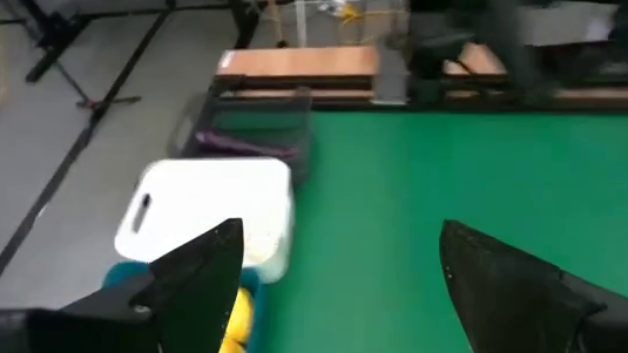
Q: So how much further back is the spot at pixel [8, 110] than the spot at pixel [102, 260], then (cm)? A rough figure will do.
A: 65 cm
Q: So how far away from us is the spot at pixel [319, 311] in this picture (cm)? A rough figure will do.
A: 44 cm
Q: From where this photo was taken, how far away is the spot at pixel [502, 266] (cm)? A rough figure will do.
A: 8 cm
